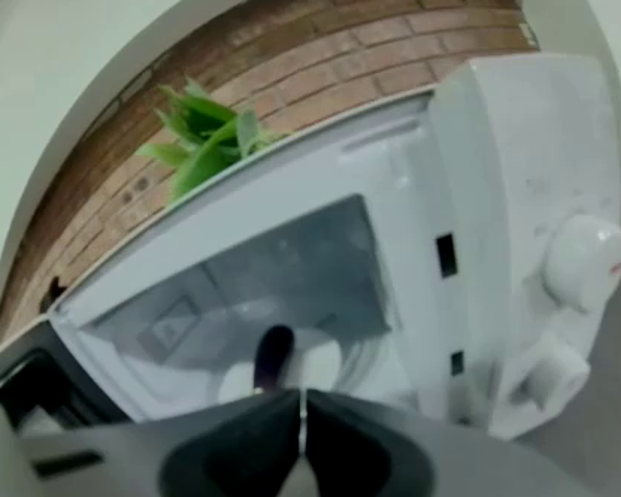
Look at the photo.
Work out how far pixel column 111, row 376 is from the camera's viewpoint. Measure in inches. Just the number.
6
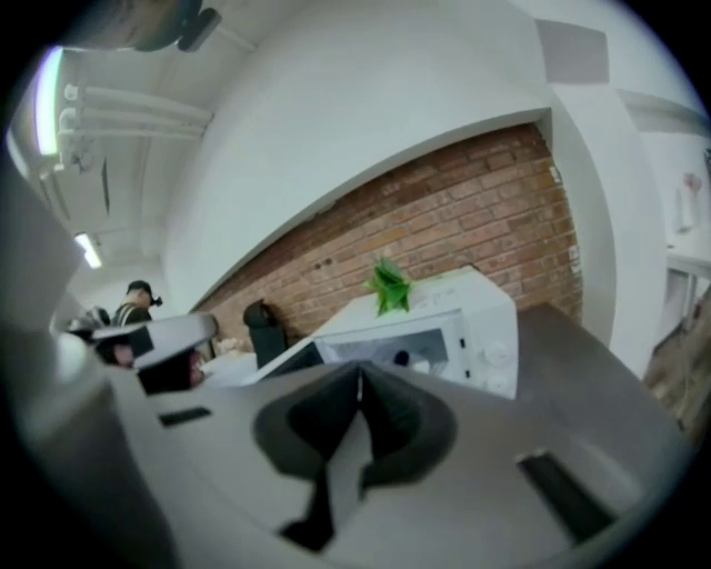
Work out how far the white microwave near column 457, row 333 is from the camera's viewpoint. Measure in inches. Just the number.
10
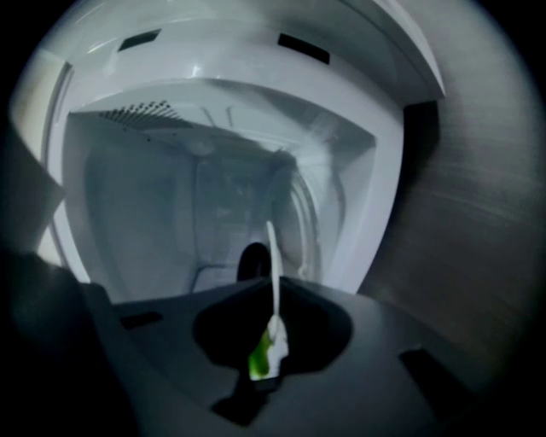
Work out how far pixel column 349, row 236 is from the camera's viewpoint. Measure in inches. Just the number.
3
